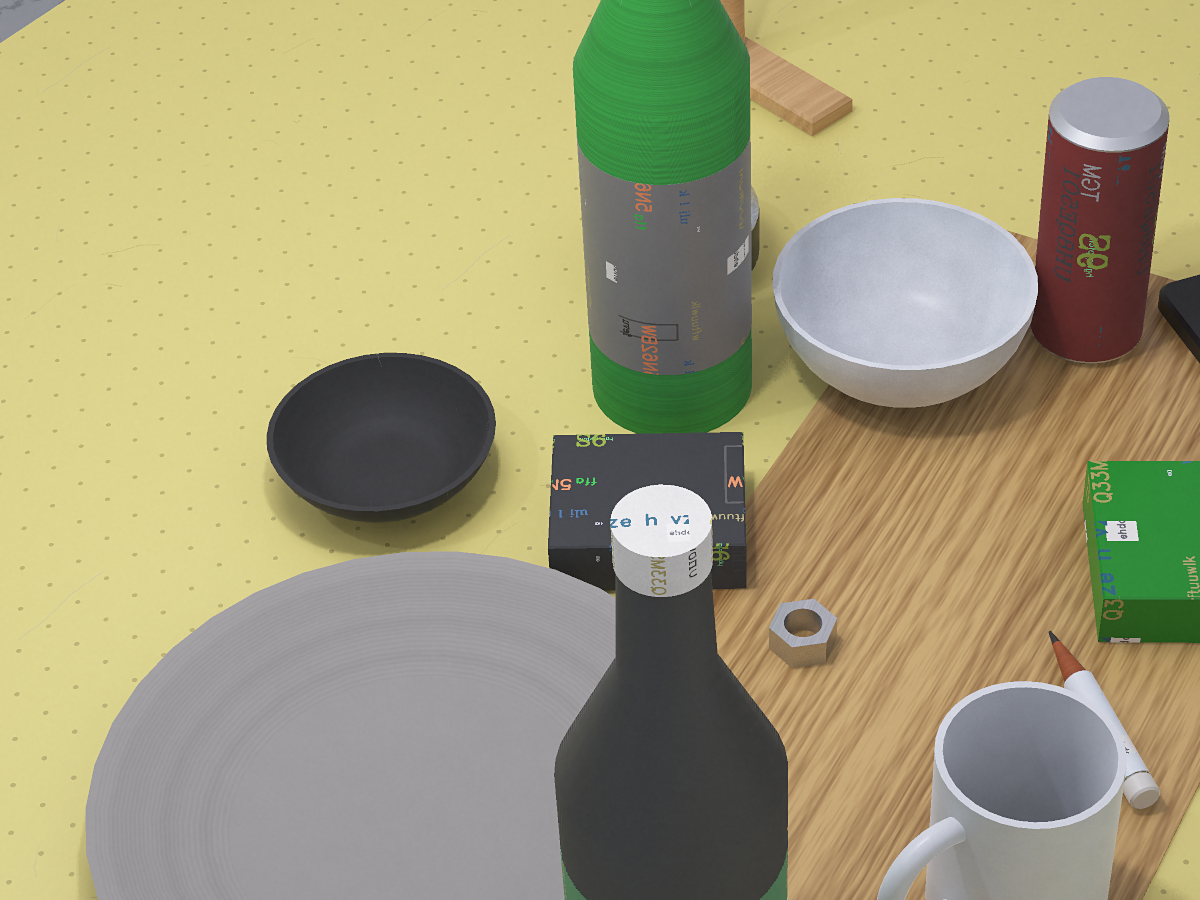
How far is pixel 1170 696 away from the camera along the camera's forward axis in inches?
44.60

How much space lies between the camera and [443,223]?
1.38 metres

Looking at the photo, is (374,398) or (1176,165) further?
(1176,165)

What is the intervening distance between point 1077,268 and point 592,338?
225 mm

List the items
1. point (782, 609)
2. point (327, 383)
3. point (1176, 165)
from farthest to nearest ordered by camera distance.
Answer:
1. point (1176, 165)
2. point (327, 383)
3. point (782, 609)

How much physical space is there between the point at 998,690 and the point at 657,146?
0.28 m

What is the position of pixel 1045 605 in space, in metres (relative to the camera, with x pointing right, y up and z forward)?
(0.193, -0.067, 1.173)

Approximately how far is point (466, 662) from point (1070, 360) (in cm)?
33.3

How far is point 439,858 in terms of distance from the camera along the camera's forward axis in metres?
1.08

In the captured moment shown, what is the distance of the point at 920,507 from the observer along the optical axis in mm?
1219

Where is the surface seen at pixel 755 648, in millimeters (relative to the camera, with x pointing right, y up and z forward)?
(67, -85, 1162)

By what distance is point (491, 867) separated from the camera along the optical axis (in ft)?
3.54

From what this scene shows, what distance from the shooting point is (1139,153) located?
119.2 centimetres

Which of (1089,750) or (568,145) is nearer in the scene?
(1089,750)

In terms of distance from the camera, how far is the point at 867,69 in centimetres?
146.0

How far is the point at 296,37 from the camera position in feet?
4.94

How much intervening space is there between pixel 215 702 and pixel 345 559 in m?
0.11
